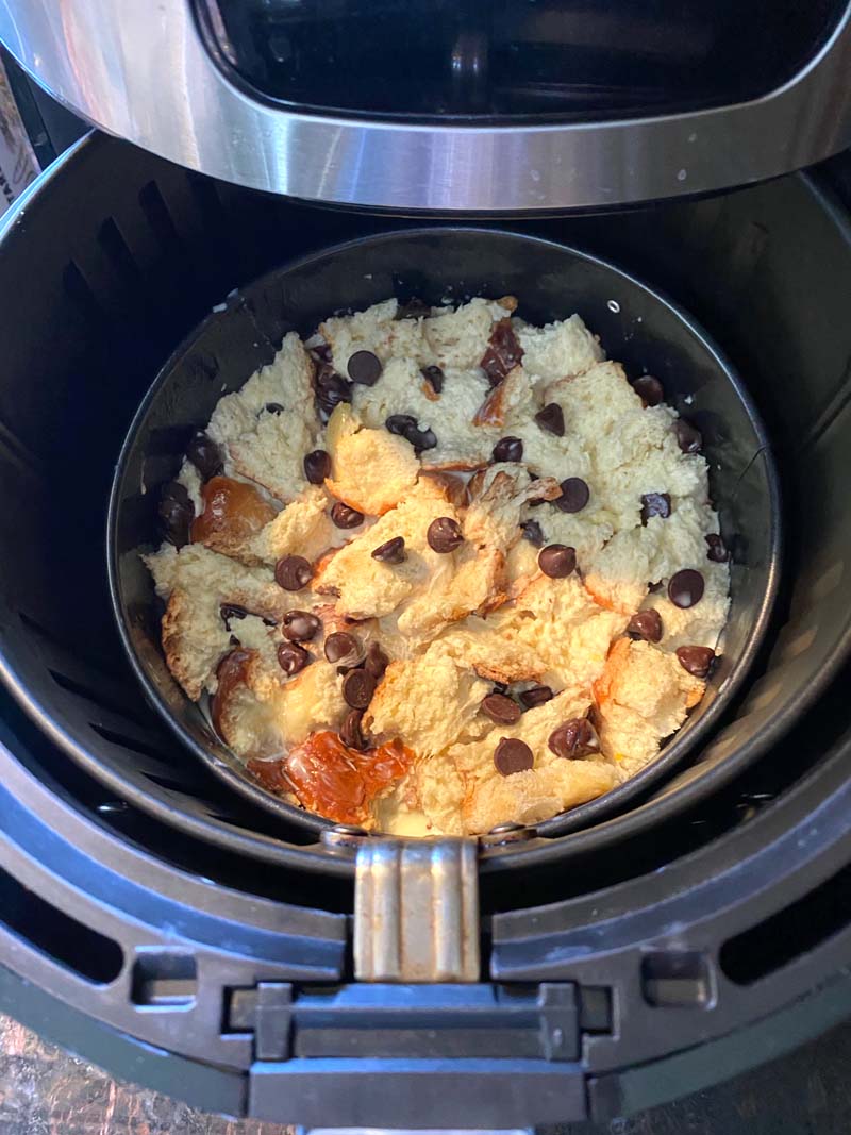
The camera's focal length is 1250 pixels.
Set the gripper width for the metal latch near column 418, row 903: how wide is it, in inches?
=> 1.3 in
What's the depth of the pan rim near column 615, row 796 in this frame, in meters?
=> 0.352 m
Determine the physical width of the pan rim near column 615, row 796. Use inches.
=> 7.7 in
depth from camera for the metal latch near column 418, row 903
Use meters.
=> 0.294 m
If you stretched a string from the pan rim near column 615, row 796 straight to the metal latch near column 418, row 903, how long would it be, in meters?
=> 0.081 m
